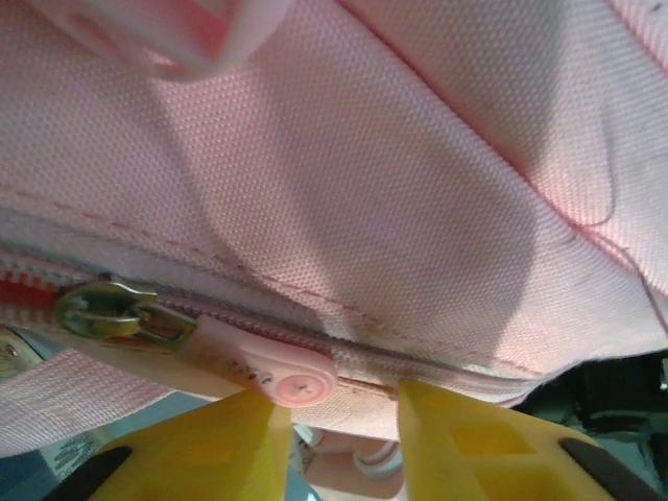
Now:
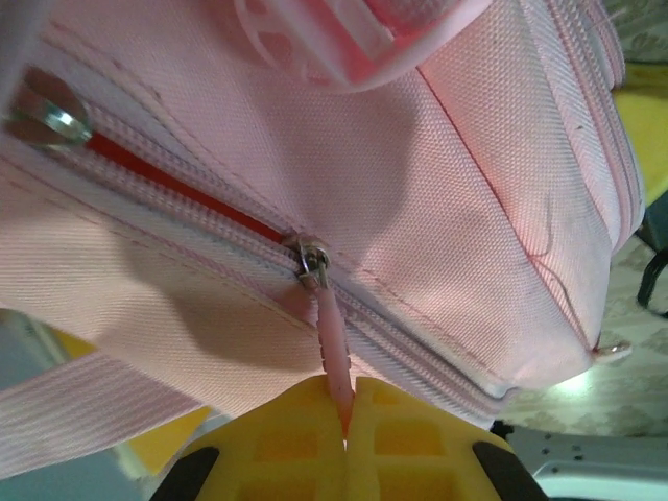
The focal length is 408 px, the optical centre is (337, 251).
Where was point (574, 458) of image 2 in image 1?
out of view
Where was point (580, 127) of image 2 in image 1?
moved
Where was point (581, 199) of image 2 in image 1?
moved
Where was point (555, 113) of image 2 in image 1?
moved
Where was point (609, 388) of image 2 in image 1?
out of view
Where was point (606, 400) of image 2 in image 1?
out of view
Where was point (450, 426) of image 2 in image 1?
on the gripper
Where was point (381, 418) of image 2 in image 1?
on the gripper
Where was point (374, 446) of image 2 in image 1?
on the gripper
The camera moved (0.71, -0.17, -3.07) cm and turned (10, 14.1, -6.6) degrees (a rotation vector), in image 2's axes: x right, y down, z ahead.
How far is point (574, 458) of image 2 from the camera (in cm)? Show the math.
Match in image 1: out of view, so can't triangulate
Depth by eye ≈ 40.6 cm
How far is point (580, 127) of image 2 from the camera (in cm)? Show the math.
Match in image 1: it moved, so can't triangulate
Depth by eye ≈ 9.7 cm
